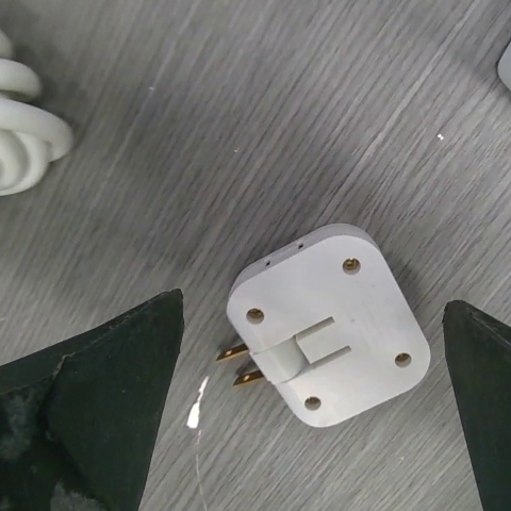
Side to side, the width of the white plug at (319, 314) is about 5.7 centimeters.
